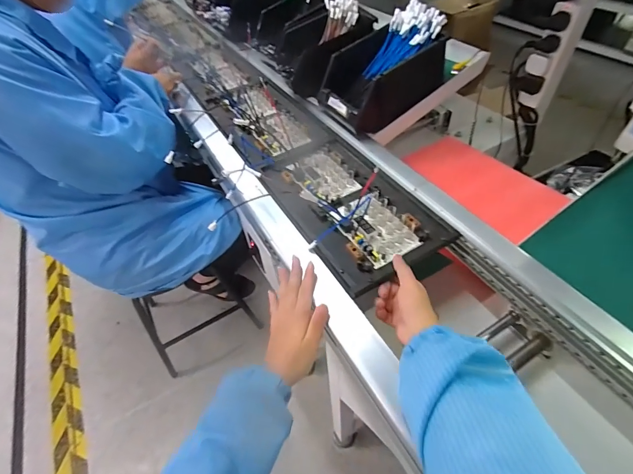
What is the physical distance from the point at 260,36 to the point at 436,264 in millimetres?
781

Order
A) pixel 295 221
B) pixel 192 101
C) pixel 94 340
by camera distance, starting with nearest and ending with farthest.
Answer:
pixel 295 221, pixel 192 101, pixel 94 340

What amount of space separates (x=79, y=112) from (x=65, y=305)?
3.682 ft

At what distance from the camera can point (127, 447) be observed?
1.059 metres

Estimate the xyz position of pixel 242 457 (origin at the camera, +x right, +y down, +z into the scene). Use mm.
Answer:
(-78, 234, 362)

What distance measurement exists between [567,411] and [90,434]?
1.253 meters

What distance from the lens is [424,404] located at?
322 millimetres

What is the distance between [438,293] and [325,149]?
0.347 m

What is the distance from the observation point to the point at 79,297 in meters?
1.411

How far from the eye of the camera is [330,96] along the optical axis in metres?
0.734

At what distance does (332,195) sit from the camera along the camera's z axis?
1.941 ft

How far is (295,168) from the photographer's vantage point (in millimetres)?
644

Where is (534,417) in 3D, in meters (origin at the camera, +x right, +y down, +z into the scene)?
(0.184, 0.152, 0.288)

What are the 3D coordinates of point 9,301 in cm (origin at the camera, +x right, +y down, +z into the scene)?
(-124.8, 26.3, 139.5)

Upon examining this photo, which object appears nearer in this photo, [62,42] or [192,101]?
[62,42]

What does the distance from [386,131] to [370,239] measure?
31.2 cm

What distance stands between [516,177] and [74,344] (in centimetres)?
152.7

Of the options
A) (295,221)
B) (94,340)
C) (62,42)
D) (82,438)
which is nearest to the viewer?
(295,221)

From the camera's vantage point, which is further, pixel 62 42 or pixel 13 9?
pixel 62 42

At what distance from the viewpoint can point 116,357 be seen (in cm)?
121.9

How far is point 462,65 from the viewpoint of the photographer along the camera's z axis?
0.749 m

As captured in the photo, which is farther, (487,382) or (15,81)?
(15,81)

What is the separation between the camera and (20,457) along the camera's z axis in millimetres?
1031
